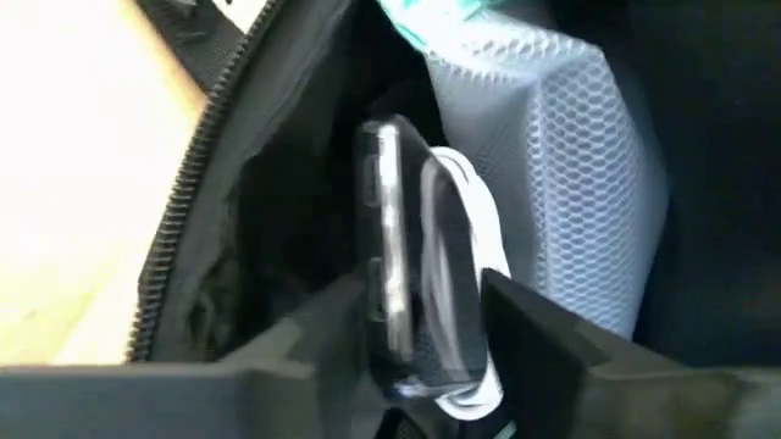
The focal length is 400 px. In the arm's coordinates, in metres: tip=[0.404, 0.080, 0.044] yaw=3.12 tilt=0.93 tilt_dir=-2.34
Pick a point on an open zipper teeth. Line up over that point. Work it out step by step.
Open zipper teeth: at (183, 209)
Where the gripper would land: (426, 287)
Offset right in the picture: about -0.058 m
Offset up in the picture: about 0.015 m
Picture right, in the arm's axes = (cos(yaw), sin(yaw)) = (cos(3.12), sin(3.12)) = (-1.000, 0.022)
Picture up, in the arm's axes = (-sin(yaw), cos(yaw)) = (-0.022, -1.000)
Move = offset right * picture right + offset up * picture up = -0.058 * (-1.000, 0.022) + 0.015 * (-0.022, -1.000) = (0.058, -0.016) m
Target = tip + move = (0.404, 0.080) + (0.058, -0.016) = (0.462, 0.064) m
Distance to move = sqrt(0.058^2 + (-0.016)^2) = 0.060 m
Lined up before the move (within 0.02 m)? 0.060 >= 0.02, so no
